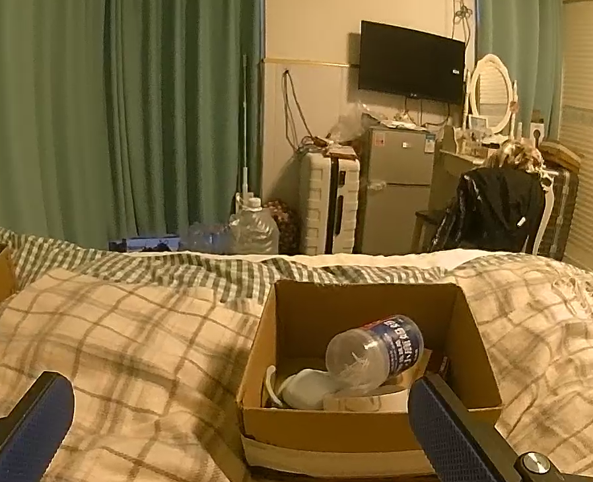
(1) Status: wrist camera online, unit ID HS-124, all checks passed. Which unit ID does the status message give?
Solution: HS-124
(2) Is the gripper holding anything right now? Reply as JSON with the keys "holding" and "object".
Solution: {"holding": false, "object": null}
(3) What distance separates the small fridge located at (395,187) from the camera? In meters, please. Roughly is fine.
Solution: ~2.2 meters
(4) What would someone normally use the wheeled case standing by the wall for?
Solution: It is used for carrying clothes and belongings when travelling.
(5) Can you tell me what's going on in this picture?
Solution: An open gripper faces a cardboard box of odds and ends on a bed with checked bedding, in a room with green curtains and furniture along the far wall.
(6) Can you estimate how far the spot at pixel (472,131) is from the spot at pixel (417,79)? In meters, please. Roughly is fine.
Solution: ~0.5 meters
